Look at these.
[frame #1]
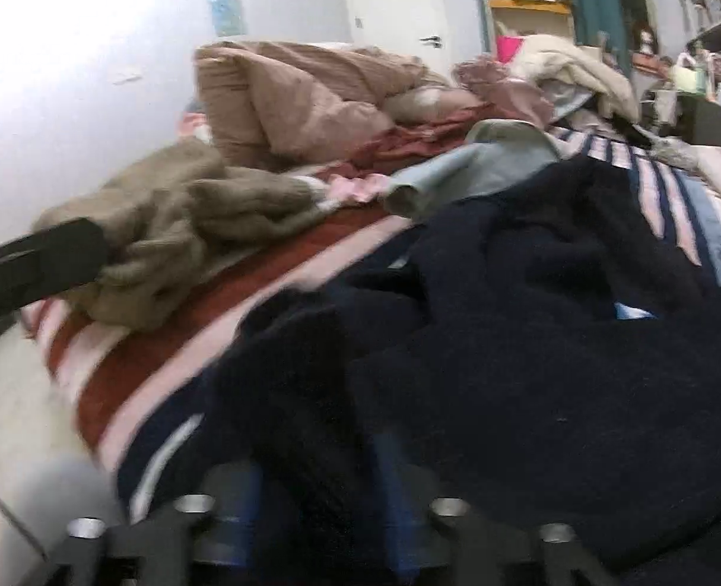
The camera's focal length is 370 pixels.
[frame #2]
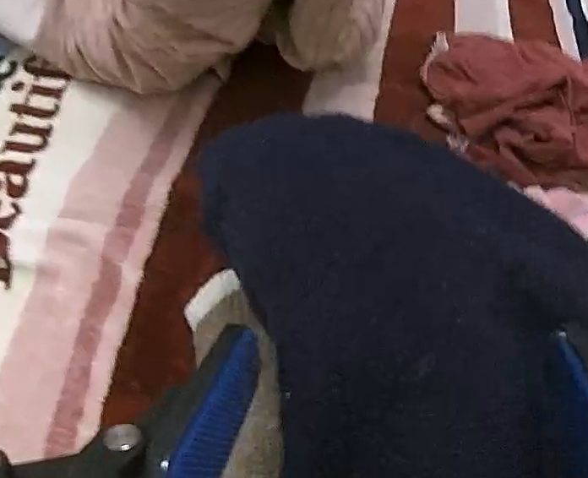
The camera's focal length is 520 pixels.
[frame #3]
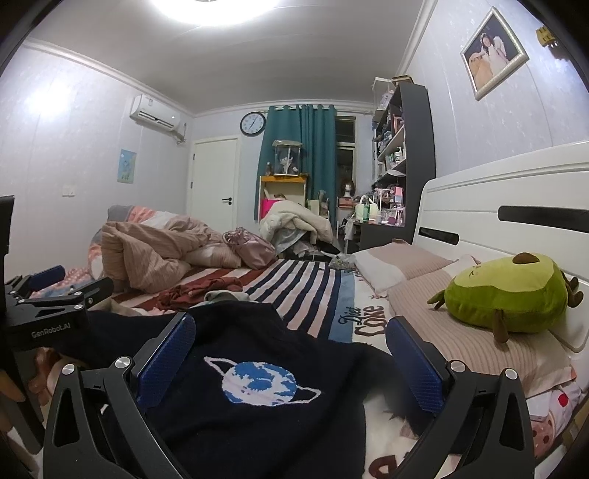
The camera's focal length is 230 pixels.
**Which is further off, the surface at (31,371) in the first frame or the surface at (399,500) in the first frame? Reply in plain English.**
The surface at (31,371) in the first frame is the farther one.

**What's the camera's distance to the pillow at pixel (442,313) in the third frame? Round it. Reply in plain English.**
Around 51 cm.

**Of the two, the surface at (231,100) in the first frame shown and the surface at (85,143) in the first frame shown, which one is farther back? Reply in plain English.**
The surface at (85,143) in the first frame shown, by depth.

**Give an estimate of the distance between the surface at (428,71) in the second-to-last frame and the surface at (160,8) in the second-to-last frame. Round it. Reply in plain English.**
They're about 27 cm apart.

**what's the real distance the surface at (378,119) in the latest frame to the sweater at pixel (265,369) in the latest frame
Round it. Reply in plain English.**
Around 277 cm.

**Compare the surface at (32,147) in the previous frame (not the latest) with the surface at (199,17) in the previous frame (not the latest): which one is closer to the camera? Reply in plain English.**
That's the surface at (199,17) in the previous frame (not the latest).

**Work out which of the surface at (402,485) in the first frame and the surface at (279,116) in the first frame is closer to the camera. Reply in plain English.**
The surface at (402,485) in the first frame.

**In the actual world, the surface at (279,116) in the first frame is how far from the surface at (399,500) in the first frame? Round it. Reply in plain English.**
roughly 63 cm

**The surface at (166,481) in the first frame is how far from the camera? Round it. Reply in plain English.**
It's about 15 cm away.

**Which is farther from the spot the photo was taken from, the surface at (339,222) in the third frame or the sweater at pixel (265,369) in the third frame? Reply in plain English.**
The surface at (339,222) in the third frame, I'd say.

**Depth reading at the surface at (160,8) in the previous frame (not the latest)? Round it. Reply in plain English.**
31 cm from the camera.

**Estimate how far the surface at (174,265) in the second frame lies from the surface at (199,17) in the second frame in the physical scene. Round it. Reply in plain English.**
That's roughly 16 cm.

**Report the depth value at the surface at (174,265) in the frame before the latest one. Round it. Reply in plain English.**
The surface at (174,265) in the frame before the latest one sits about 34 cm away.

